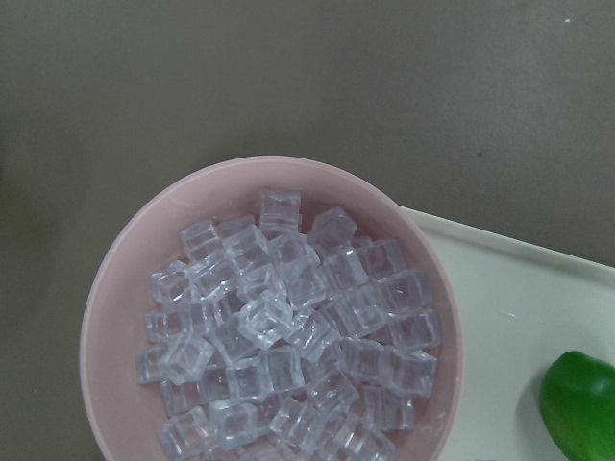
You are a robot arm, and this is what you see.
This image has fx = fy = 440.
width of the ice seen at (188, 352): 2.6 centimeters
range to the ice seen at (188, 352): 26.5 centimeters
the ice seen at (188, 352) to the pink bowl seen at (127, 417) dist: 4.8 centimeters
